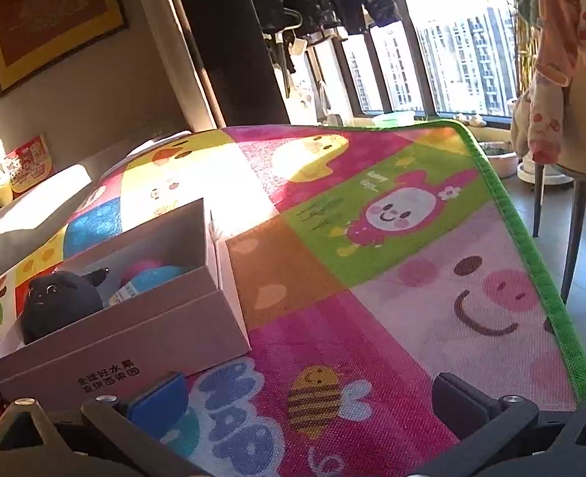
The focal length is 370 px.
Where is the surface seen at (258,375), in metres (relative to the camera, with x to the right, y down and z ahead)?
(-0.021, 0.080, 0.210)

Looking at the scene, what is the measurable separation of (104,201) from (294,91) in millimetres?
1181

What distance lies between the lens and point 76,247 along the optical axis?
17.94 inches

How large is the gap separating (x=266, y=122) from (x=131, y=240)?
1.058m

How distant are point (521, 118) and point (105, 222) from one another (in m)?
0.983

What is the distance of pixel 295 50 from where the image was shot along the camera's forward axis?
65.31 inches

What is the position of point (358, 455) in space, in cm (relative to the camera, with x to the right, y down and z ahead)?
(2.8, 9.3, 14.1)

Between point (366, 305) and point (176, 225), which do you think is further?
point (176, 225)

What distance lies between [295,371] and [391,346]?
0.056 m

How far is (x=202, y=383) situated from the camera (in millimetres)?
217

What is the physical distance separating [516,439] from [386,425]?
0.336 ft

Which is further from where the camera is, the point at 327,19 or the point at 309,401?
the point at 327,19

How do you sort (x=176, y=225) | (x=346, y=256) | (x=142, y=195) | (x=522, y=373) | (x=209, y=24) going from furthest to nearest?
(x=209, y=24) → (x=142, y=195) → (x=176, y=225) → (x=346, y=256) → (x=522, y=373)

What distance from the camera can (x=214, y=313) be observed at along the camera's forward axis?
216 mm

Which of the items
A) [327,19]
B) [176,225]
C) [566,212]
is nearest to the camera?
[176,225]

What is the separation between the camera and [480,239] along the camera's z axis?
247 mm

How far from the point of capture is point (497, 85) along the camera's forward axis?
2015 mm

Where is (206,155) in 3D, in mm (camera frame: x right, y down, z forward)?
(-134, -130, 562)

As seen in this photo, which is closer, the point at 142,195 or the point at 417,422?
the point at 417,422

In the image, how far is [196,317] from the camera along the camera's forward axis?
21.4cm

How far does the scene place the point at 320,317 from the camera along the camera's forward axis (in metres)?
0.244

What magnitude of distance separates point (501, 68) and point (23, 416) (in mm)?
2545

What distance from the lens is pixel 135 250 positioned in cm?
37.1
